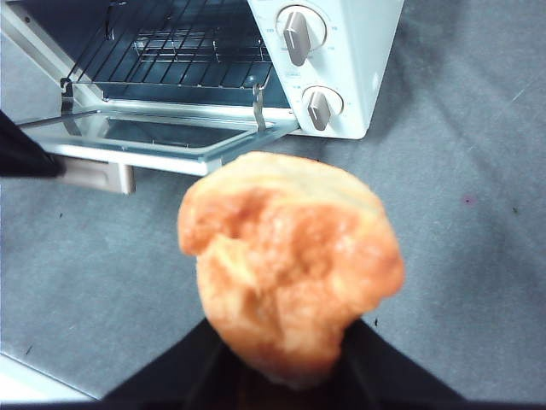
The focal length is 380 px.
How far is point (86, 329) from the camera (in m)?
0.385
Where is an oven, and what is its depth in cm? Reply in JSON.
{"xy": [358, 77], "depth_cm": 30.4}
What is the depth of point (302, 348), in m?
0.075
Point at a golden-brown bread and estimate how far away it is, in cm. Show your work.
Location: (286, 265)
Edges: (196, 183), (358, 318)
Size in the image = √((358 - 196)² + (318 - 183)²) = 211 px
Physical size ≈ 4.5 cm
Depth = focal length · physical size / size in the image = 380 · 4.5 / 211 = 8.1 cm
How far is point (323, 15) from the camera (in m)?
0.255
